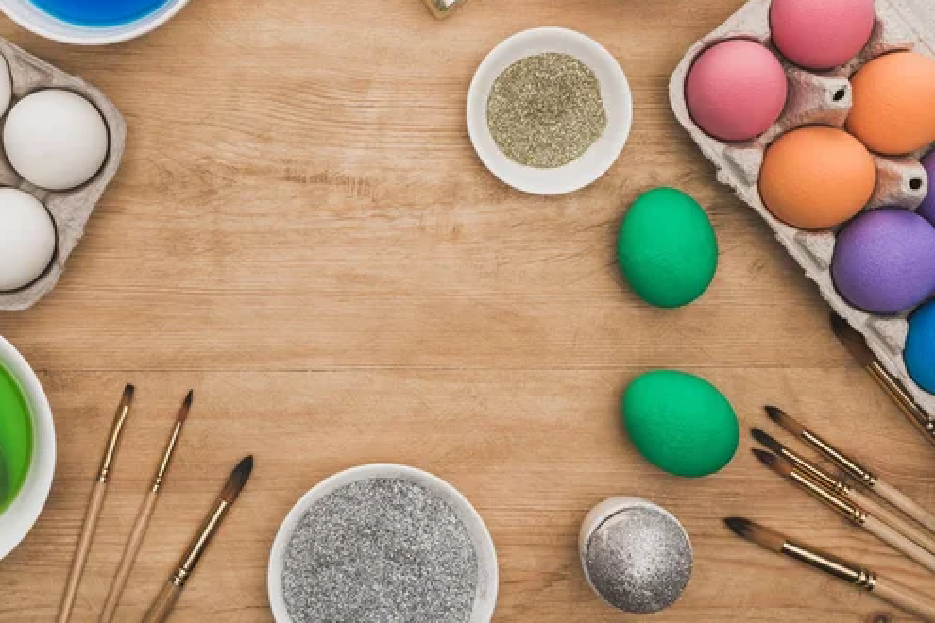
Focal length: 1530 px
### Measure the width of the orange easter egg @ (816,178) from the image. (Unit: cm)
about 4.6 cm

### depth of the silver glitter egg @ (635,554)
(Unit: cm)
about 68.0 cm

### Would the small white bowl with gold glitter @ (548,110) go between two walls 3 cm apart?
no

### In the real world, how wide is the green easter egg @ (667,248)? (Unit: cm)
about 4.5 cm

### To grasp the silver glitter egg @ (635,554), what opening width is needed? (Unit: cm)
about 4.9 cm

